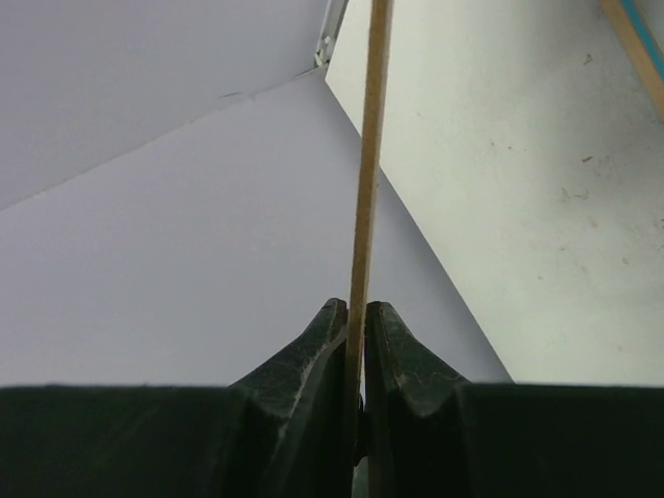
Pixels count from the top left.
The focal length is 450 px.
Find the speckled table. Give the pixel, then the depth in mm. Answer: (510, 208), 539 mm
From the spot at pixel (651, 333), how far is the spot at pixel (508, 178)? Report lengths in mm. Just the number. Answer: 223
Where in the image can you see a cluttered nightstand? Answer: No cluttered nightstand visible
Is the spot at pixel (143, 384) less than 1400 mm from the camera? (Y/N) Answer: Y
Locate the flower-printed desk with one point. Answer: Not in frame
